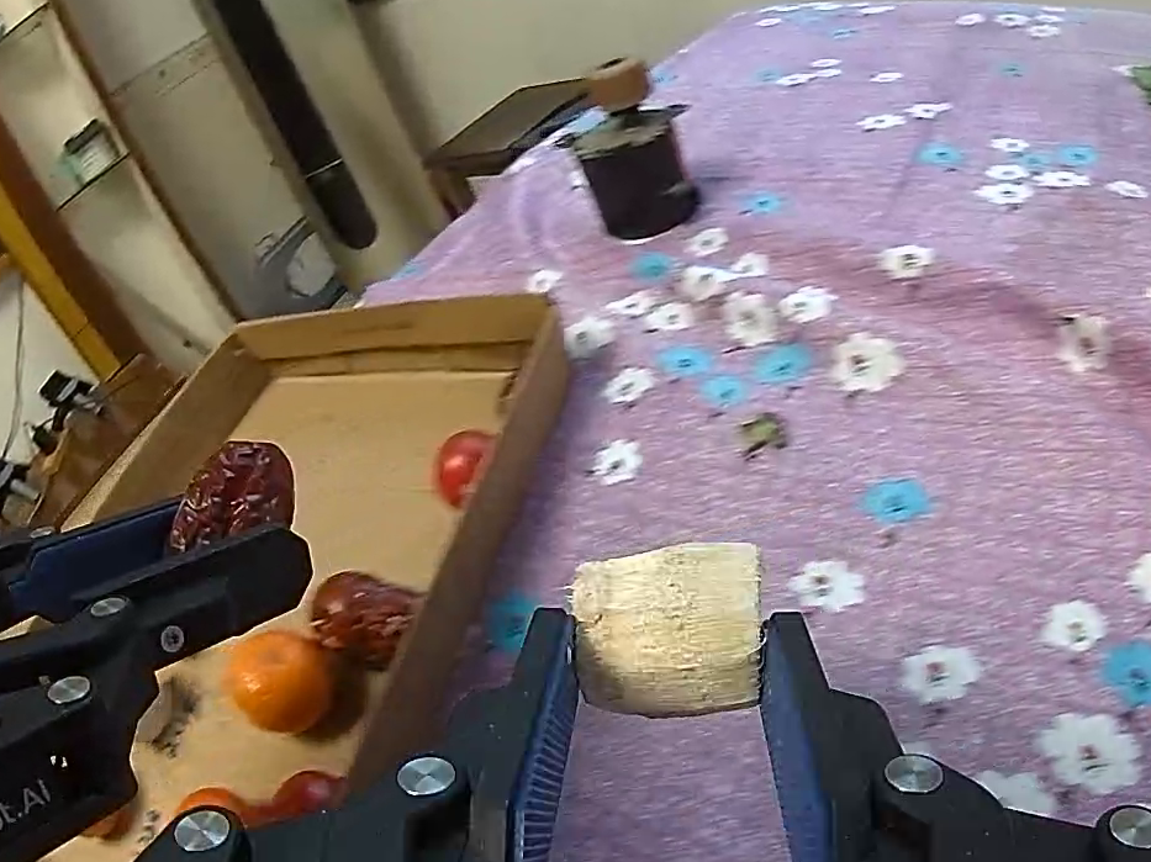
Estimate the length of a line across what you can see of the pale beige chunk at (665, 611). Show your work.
True size: about 2.8 cm
Opposite edges: (663, 548), (670, 716)
Apparent size = sqrt((670 - 663)^2 + (716 - 548)^2) = 168 px
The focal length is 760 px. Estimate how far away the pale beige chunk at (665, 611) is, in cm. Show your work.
Depth = focal length * true size / apparent size = 760 * 2.8 / 168 = 12.7 cm
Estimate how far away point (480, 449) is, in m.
0.270
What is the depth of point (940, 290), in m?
0.281
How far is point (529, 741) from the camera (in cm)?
8.8
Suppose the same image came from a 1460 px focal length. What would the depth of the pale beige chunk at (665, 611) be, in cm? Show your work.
Depth = focal length * true size / apparent size = 1460 * 2.8 / 168 = 24.3 cm
